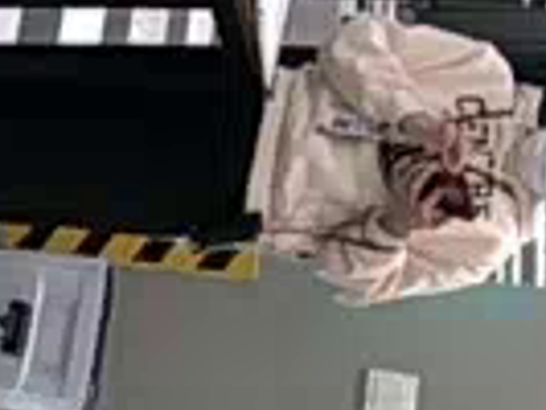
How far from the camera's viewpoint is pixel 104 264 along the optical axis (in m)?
2.581

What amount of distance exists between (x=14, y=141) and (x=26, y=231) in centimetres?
98.3

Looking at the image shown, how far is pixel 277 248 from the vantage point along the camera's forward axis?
1805mm

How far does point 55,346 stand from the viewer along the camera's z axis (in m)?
2.493

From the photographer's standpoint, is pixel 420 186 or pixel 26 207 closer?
pixel 420 186

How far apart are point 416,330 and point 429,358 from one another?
0.076 metres

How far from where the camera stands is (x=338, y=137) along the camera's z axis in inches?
67.01

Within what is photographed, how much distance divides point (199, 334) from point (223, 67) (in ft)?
3.446

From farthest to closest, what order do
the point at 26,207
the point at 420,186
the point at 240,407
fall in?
1. the point at 240,407
2. the point at 26,207
3. the point at 420,186

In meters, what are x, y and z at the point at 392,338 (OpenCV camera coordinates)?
(0.285, 0.342, 2.478)

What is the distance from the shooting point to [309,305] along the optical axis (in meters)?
2.526

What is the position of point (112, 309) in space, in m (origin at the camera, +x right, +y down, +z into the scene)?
(-0.472, 0.311, 2.621)

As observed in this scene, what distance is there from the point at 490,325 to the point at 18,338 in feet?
4.050

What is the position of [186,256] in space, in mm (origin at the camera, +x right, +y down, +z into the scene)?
(-255, 149, 2616)

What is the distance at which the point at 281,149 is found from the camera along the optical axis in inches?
67.68

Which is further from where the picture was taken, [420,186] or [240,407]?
[240,407]

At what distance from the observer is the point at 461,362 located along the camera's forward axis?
243.9cm

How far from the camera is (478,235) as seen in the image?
1754 millimetres

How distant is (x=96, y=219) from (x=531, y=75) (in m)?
0.879

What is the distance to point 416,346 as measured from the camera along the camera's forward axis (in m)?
2.464

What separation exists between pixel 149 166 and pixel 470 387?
3.576ft

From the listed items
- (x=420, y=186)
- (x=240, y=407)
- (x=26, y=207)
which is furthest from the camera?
(x=240, y=407)

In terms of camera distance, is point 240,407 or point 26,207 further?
point 240,407
